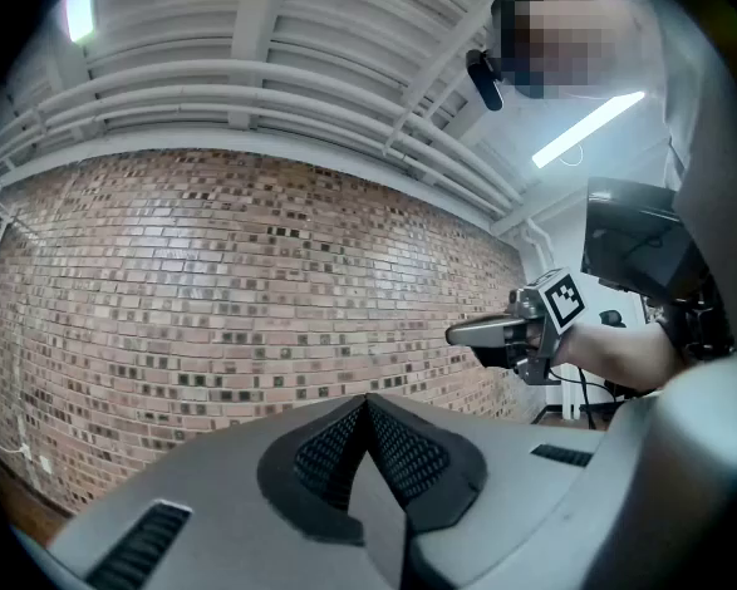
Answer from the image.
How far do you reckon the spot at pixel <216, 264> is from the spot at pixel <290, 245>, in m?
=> 0.369
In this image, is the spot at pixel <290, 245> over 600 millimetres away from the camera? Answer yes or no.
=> Yes.
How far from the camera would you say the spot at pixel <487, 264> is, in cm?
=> 177.2
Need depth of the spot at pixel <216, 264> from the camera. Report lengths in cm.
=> 73.0
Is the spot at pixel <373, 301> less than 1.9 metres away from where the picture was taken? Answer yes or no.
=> Yes.
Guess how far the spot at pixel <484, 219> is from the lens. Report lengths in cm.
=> 206.8
